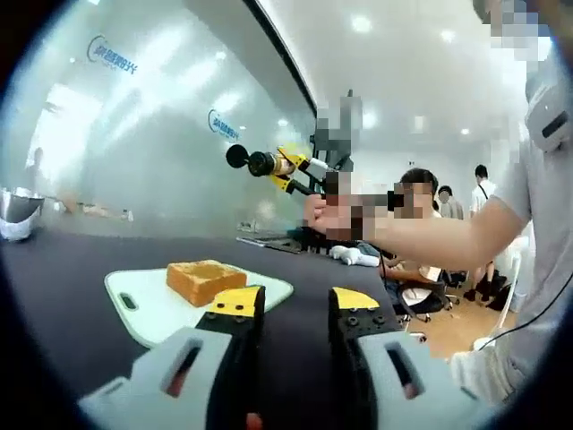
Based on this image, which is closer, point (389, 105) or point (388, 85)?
point (388, 85)

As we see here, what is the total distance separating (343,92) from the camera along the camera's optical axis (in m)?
1.74

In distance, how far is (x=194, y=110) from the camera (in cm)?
63.0

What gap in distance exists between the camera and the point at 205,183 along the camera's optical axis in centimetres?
77.2

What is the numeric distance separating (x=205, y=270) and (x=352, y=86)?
2064 millimetres

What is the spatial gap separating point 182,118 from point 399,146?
297.0 centimetres

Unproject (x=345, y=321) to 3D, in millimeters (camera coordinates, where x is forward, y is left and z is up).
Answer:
(71, -24, -51)

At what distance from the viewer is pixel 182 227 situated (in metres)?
0.67

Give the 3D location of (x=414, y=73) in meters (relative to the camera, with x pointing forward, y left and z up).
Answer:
(1.139, -1.147, 1.245)

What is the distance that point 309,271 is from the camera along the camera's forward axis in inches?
18.28

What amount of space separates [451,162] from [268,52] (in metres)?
3.19

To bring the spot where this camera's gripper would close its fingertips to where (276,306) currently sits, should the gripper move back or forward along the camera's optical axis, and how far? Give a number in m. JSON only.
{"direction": "forward", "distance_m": 0.113}

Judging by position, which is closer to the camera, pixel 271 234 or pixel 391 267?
pixel 391 267

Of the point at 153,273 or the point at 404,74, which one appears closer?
the point at 153,273

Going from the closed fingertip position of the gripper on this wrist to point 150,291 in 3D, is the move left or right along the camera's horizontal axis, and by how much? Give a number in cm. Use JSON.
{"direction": "left", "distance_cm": 17.9}

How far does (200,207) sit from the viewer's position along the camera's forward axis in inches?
29.96

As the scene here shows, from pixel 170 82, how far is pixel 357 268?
92.4 centimetres

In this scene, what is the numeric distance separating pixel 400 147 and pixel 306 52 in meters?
2.12

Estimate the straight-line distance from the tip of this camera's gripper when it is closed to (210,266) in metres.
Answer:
0.19

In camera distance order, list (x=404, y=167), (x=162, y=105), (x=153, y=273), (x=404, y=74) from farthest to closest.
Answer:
(x=404, y=167)
(x=404, y=74)
(x=162, y=105)
(x=153, y=273)

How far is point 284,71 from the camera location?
128.9 cm

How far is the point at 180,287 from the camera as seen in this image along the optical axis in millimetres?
200

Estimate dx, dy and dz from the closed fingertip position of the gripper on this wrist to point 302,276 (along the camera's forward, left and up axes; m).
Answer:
(0.292, -0.027, -0.107)

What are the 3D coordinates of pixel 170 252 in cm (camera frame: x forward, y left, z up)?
(41.0, 31.5, -11.5)

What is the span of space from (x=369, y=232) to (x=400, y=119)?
2385 mm

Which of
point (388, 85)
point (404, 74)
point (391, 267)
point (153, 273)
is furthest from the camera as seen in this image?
point (388, 85)

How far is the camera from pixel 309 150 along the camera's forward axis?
205.3cm
